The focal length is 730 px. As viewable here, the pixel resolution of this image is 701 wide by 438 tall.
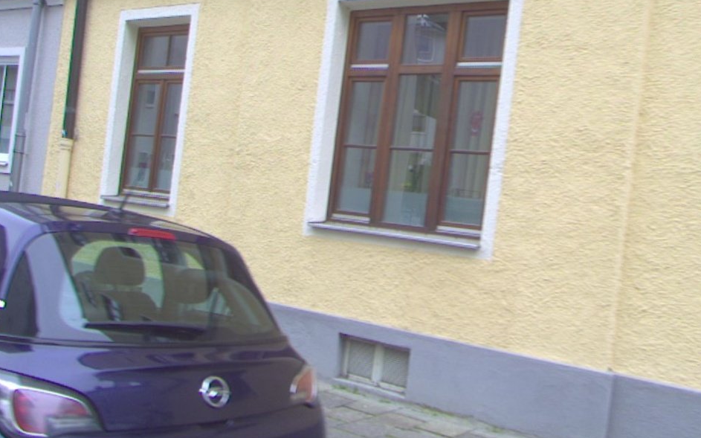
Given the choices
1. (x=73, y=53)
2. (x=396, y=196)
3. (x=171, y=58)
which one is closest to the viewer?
(x=396, y=196)

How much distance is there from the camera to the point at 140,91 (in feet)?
29.7

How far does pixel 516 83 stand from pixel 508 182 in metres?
0.74

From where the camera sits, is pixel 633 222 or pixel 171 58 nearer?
pixel 633 222

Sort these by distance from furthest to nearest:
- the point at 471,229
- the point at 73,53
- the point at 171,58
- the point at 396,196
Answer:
the point at 73,53 > the point at 171,58 > the point at 396,196 > the point at 471,229

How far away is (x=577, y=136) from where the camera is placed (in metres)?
5.32

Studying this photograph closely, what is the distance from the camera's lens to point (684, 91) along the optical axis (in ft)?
16.1

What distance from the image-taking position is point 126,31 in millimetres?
9020

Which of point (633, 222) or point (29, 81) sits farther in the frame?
point (29, 81)

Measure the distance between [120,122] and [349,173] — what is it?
3404 mm

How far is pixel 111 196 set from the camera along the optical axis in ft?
29.7

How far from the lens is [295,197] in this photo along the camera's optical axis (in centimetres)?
704

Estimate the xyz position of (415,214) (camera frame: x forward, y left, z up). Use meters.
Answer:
(6.45, -0.59, 0.04)

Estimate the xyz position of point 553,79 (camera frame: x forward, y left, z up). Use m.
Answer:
(5.46, -1.55, 1.02)

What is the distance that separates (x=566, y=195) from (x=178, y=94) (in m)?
5.75

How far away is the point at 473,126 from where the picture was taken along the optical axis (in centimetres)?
666

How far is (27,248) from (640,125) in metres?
4.03

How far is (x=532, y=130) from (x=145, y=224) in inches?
187

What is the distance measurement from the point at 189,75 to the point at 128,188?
1.60 metres

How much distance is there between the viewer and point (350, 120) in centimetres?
692

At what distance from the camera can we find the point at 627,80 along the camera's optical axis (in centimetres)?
510

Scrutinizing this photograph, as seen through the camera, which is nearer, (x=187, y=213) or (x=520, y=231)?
(x=520, y=231)

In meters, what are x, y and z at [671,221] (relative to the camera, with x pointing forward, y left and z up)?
(4.90, -2.25, -0.01)
